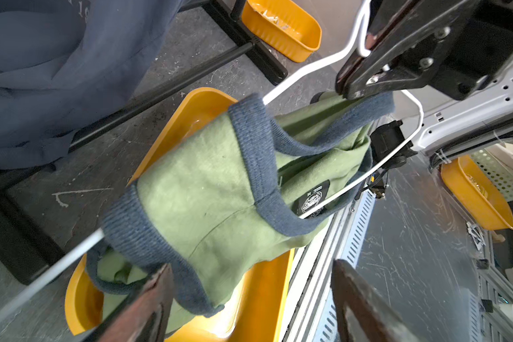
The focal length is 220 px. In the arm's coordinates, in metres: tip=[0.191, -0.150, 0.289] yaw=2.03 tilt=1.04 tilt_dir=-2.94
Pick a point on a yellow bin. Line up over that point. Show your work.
Yellow bin: pixel (240, 332)
Where the gripper would land: (174, 284)
Offset right in the picture ≈ 0.098 m
Offset up in the picture ≈ -0.056 m
Picture right, in the arm's axes = (cos(yaw), sin(yaw)) = (cos(2.03), sin(2.03)) = (-0.443, 0.896)
Picture up, in the arm's axes = (-sin(yaw), cos(yaw)) = (-0.896, -0.443)
Move = offset right · picture right + offset up · picture up = 0.098 · (-0.443, 0.896) + (-0.056) · (-0.896, -0.443) = (0.007, 0.113) m
Target = tip + move = (0.191, -0.150) + (0.007, 0.113) = (0.198, -0.037) m
Length of the move = √(0.007² + 0.113²) = 0.113 m
Lined up before the move (within 0.02 m)? 0.113 ≥ 0.02, so no
